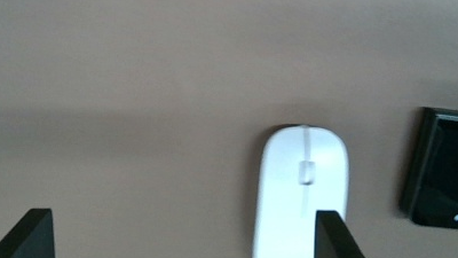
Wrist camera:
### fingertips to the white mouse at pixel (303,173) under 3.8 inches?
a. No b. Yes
a

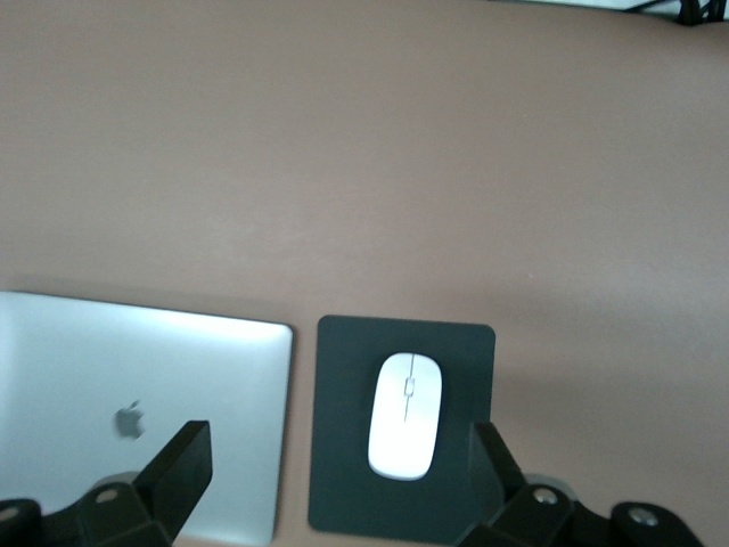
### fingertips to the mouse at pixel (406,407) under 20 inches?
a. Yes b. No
a

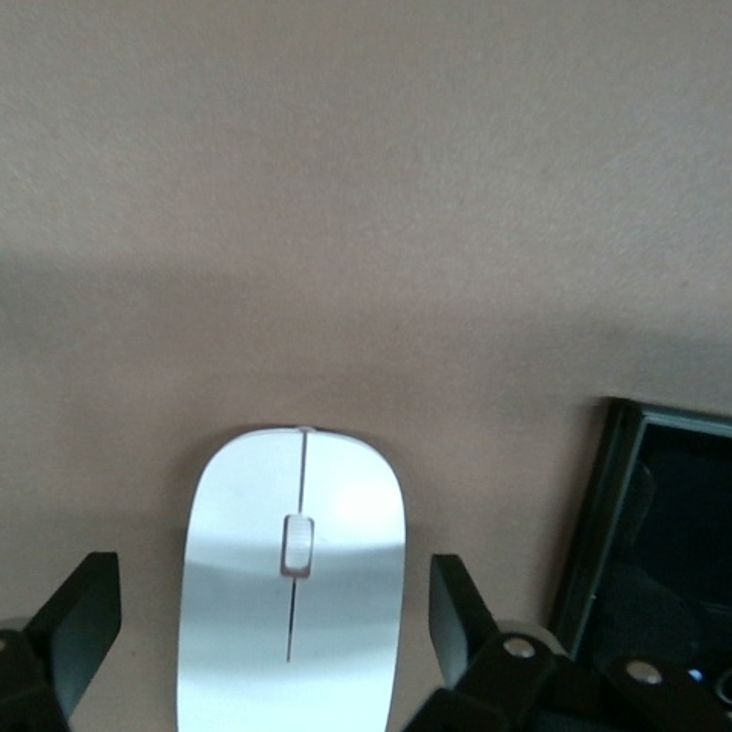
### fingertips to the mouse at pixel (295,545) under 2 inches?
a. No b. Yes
b

